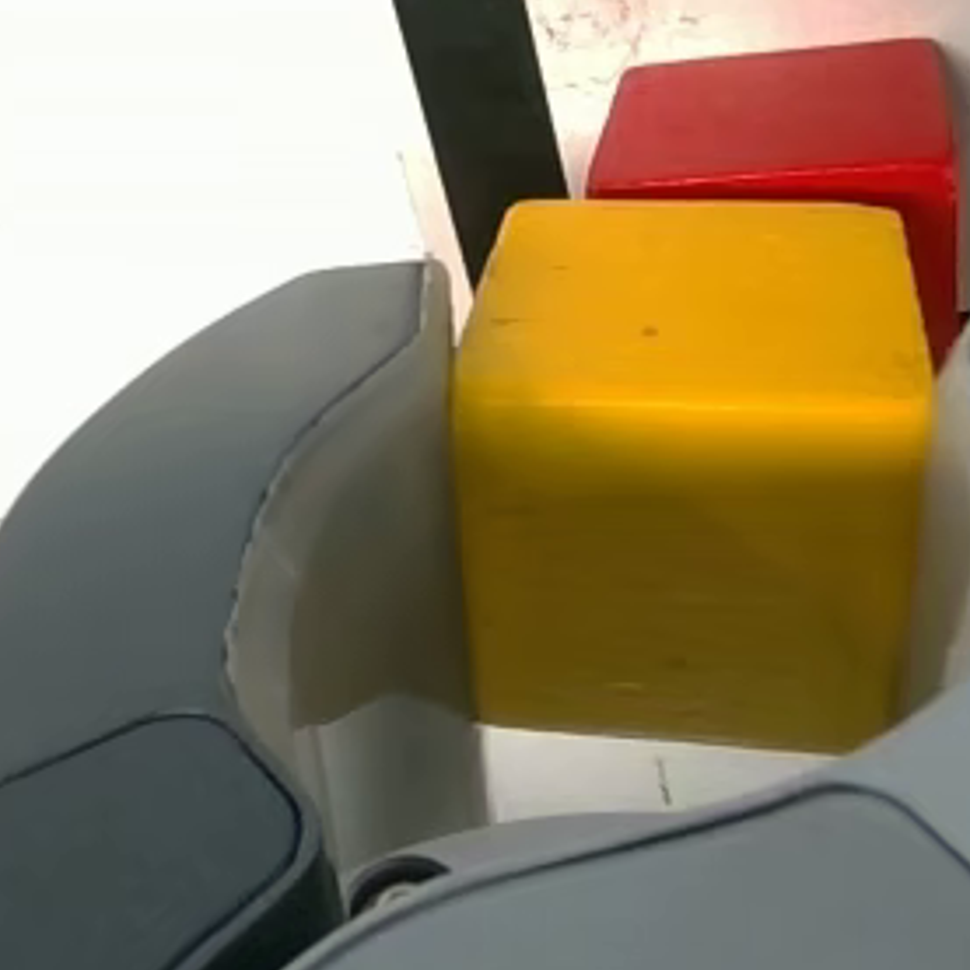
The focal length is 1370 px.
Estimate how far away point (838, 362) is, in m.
0.111
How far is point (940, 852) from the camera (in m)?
0.060
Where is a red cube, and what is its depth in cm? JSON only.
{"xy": [838, 124], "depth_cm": 15.6}
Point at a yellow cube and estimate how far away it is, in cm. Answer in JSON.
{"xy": [691, 383], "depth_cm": 11.0}
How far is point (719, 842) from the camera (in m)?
0.062
